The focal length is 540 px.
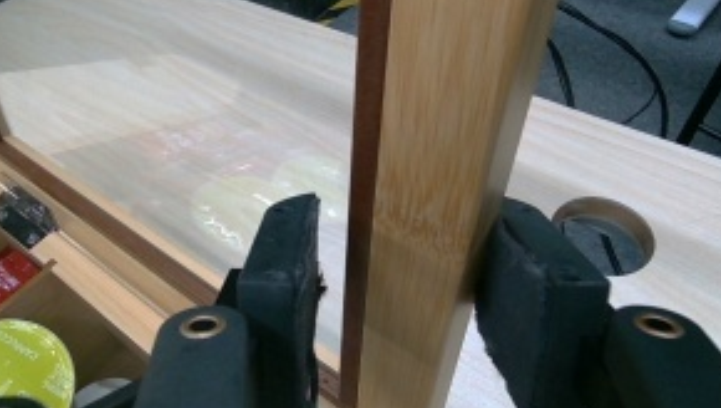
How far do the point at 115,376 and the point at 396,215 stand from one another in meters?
0.193

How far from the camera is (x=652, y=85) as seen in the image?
4.291 feet

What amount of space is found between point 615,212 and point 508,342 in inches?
9.31

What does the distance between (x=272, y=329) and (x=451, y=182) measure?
0.105 ft

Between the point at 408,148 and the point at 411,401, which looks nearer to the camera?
the point at 408,148

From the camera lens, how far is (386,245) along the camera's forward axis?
0.090 m

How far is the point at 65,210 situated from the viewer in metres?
0.207

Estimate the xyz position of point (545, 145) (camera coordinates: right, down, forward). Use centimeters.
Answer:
(11.0, -3.5, 32.3)

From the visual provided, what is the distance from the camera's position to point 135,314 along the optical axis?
0.595ft

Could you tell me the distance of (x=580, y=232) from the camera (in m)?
0.287

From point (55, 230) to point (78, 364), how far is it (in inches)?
2.24

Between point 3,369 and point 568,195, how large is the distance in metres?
0.267

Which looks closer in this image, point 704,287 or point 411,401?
point 411,401

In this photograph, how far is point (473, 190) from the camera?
0.249ft

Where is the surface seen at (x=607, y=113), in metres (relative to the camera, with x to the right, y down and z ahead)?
(0.575, -0.211, 1.264)

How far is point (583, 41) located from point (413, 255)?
153.6cm

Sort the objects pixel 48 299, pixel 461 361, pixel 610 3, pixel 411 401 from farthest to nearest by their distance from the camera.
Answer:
pixel 610 3, pixel 461 361, pixel 48 299, pixel 411 401

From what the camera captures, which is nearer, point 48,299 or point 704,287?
point 48,299

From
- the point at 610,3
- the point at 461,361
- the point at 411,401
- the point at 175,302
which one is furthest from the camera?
the point at 610,3

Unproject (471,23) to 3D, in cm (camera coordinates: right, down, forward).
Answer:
(1.3, -2.2, 6.5)

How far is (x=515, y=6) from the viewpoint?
2.42 inches

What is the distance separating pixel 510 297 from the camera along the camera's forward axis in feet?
0.269

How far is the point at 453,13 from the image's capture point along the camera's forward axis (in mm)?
65
